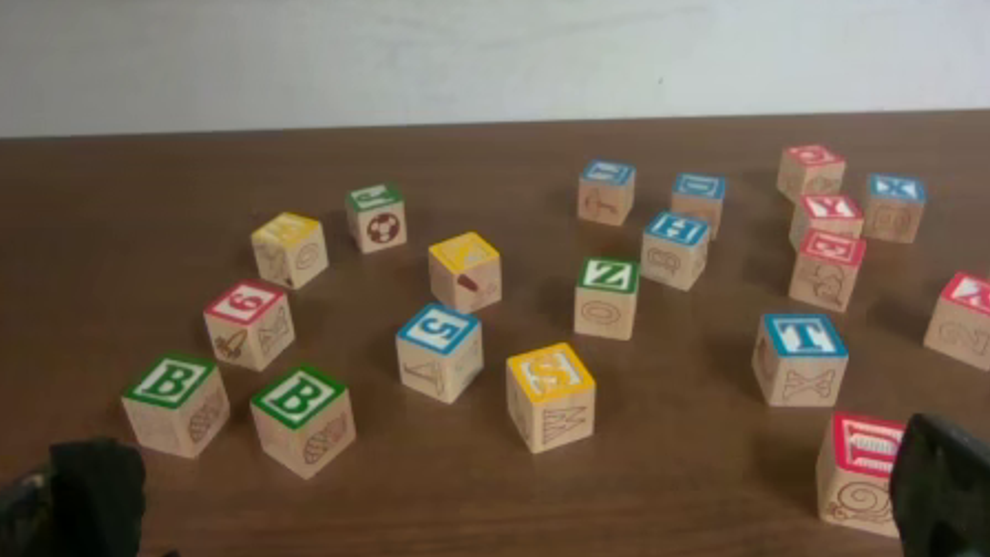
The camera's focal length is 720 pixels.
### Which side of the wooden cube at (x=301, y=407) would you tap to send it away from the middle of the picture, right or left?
right

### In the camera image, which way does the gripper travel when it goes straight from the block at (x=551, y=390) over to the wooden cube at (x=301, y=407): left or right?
left

